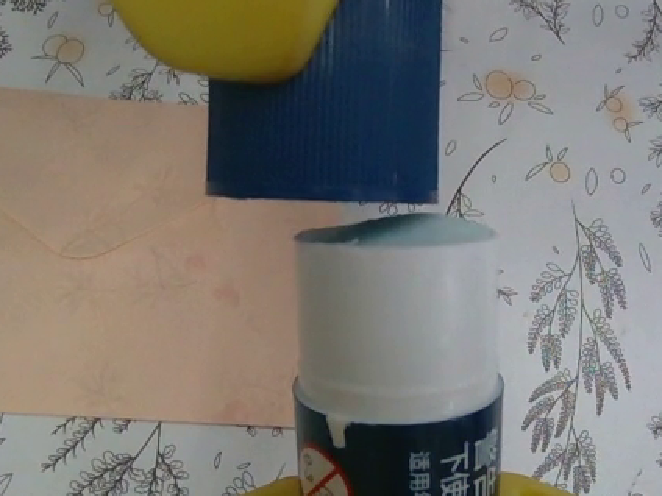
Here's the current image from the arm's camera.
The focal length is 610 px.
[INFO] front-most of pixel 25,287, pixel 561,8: Pixel 25,287
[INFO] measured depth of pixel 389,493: 0.063 m
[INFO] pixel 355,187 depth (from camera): 0.059 m
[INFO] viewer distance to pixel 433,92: 0.064 m
